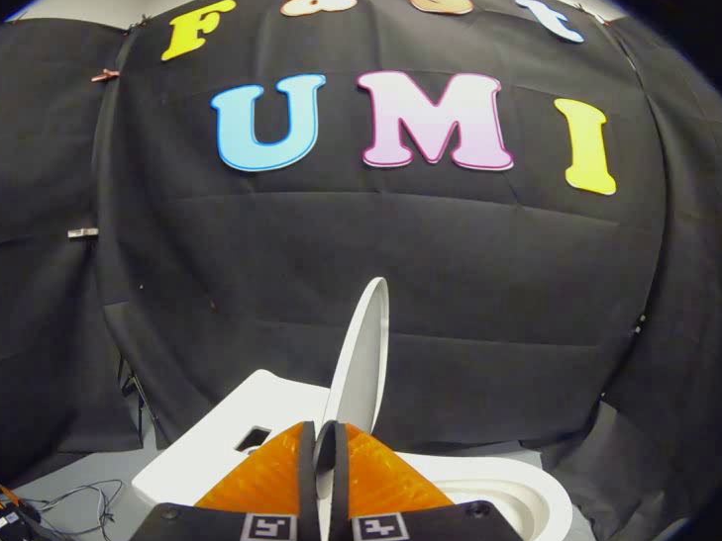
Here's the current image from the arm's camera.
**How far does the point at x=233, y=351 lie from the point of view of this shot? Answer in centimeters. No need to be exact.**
About 95 centimeters from the camera.

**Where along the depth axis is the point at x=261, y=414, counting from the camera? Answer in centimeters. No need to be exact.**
About 50 centimeters from the camera.

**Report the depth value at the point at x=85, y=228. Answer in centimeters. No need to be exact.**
Maybe 76 centimeters.

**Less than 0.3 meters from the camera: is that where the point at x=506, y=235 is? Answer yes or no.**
No.

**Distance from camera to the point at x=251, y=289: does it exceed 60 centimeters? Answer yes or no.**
Yes.

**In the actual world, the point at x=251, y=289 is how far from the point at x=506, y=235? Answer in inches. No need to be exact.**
~28 inches

